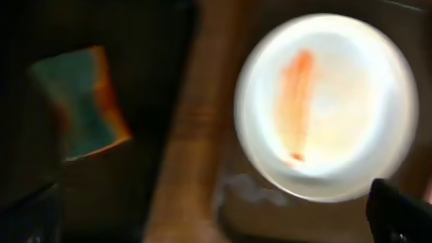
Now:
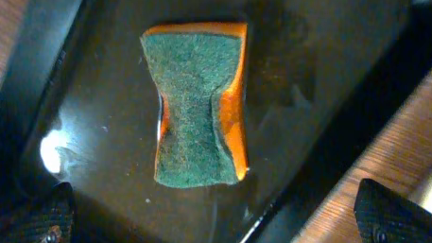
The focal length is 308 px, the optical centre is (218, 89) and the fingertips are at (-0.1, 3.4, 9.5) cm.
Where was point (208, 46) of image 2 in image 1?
[78, 62]
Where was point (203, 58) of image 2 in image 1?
[76, 69]
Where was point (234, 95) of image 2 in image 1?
[106, 87]
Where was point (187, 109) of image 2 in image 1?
[74, 104]
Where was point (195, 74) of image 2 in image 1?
[74, 80]
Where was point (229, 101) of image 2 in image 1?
[102, 92]
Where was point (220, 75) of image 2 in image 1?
[91, 77]
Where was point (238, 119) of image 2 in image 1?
[113, 101]
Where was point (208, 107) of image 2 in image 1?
[88, 99]
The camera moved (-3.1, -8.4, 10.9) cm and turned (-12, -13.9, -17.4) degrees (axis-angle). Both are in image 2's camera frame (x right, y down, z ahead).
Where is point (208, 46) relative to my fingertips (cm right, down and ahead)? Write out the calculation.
Same point in image 1: (78, 62)
Lens distortion: small
Without the rotation = (78, 62) rotated by (12, 13.9, 17.4) degrees = (178, -30)
Disparity in y = -30 - 46 = -76 px
Pixels from centre = -30 - 89 = -119 px
Depth = (focal length · move down - pixels from centre · move ahead) / disparity = (308 · (-8.4) - (-119) · 10.9) / (-76) = (-2587.2 - (-1297.1)) / (-76) = -1290.1 / (-76) = 17.0 cm
Right of the camera = (x - centre x) · depth / focal length = (208 - 218) · 17.0 / 308 = -0.6 cm
Down from the camera = (y - centre y) · depth / focal length = (46 - 89) · 17.0 / 308 = -2.4 cm
Offset = (right, down, depth) - fingertips = (-0.6, -2.4, 17.0) - (-0.1, 3.4, 9.5) = (-0.5, -5.8, 7.5) cm
Between the fingers? no
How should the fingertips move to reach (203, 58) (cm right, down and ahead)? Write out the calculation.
Same point in image 1: (76, 69)
Lens distortion: small
Without the rotation = (76, 69) rotated by (12, 13.9, 17.4) degrees = (175, -23)
Disparity in y = -23 - 58 = -81 px
Pixels from centre = -23 - 89 = -112 px
Depth = (focal length · move down - pixels from centre · move ahead) / disparity = (308 · (-8.4) - (-112) · 10.9) / (-81) = (-2587.2 - (-1220.8)) / (-81) = -1366.4 / (-81) = 16.9 cm
Right of the camera = (x - centre x) · depth / focal length = (203 - 218) · 16.9 / 308 = -0.8 cm
Down from the camera = (y - centre y) · depth / focal length = (58 - 89) · 16.9 / 308 = -1.7 cm
Offset = (right, down, depth) - fingertips = (-0.8, -1.7, 16.9) - (-0.1, 3.4, 9.5) = (-0.7, -5.1, 7.4) cm
Between the fingers? no
